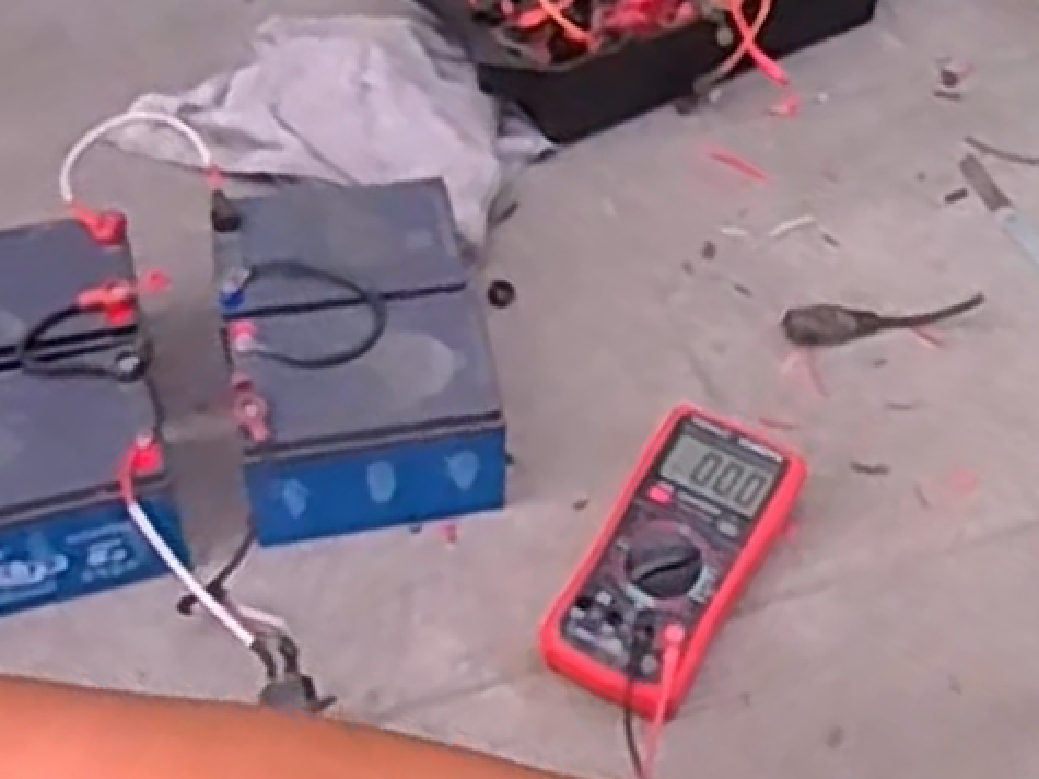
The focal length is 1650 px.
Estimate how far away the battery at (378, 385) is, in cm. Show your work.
Opposite edges: (327, 181), (381, 529)
True size ≈ 21.7 cm
Size in pixels = sqrt((381 - 327)^2 + (529 - 181)^2) = 352 px
Distance = focal length * true size / size in pixels = 1650 * 21.7 / 352 = 101.7 cm
